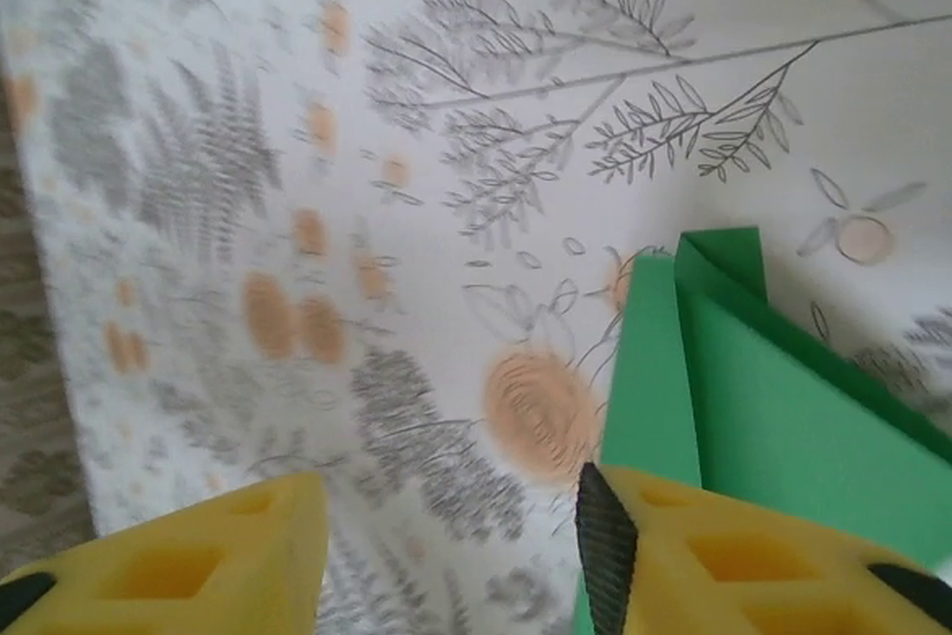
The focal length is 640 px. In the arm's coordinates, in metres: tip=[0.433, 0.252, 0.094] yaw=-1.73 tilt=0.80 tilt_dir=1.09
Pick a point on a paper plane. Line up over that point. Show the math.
Paper plane: at (770, 409)
Going straight down, the gripper lands at: (651, 377)
Offset right in the image ~ 0.023 m
Offset up in the image ~ -0.002 m
Image right, in the arm's axes = (cos(yaw), sin(yaw)) = (cos(-1.73), sin(-1.73)) = (-0.159, -0.987)
Image up, in the arm's axes = (-sin(yaw), cos(yaw)) = (0.987, -0.159)
Move = offset right * image right + offset up * image up = 0.023 * (-0.159, -0.987) + (-0.002) * (0.987, -0.159) = (-0.006, -0.022) m
Goal = tip + move = (0.433, 0.252) + (-0.006, -0.022) = (0.427, 0.230) m
Length of the move = sqrt((-0.006)**2 + (-0.022)**2) = 0.023 m
Already lined up (within 0.02 m)? 0.023 >= 0.02, so no
